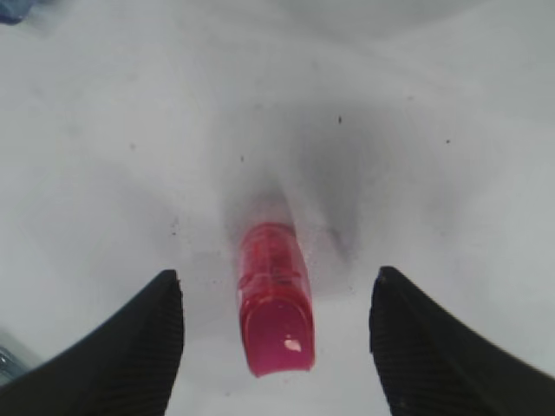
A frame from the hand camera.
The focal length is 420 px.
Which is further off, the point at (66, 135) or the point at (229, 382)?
The point at (229, 382).

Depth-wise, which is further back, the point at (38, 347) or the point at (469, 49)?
The point at (38, 347).

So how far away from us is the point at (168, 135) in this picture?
Approx. 12.3 cm.

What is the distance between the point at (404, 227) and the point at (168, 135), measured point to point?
Approx. 7.9 cm.

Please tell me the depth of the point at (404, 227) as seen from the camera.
Approx. 13.9 cm.

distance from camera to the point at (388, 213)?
Approx. 13.7 cm.

